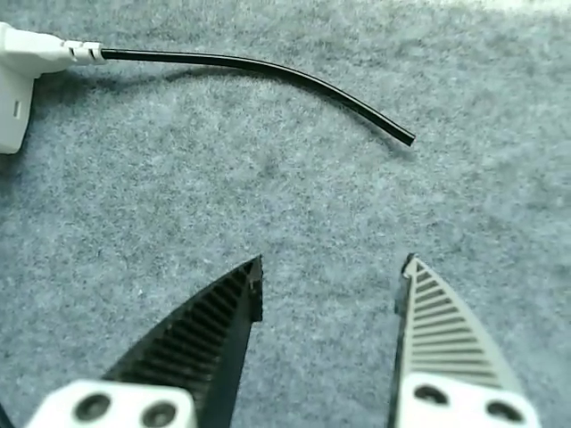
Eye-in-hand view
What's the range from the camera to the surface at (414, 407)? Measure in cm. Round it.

7 cm or so.

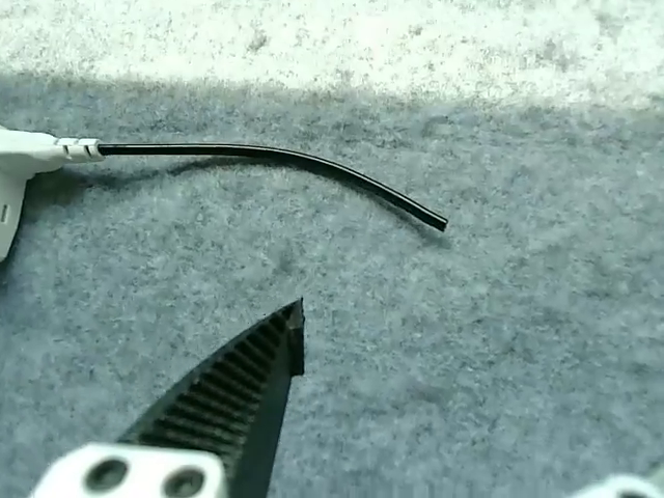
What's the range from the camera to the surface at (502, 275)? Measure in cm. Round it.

15 cm or so.

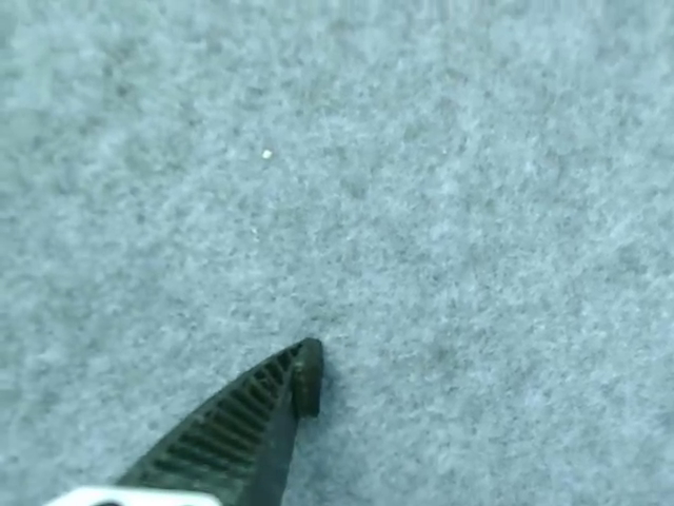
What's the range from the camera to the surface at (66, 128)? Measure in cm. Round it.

10 cm or so.

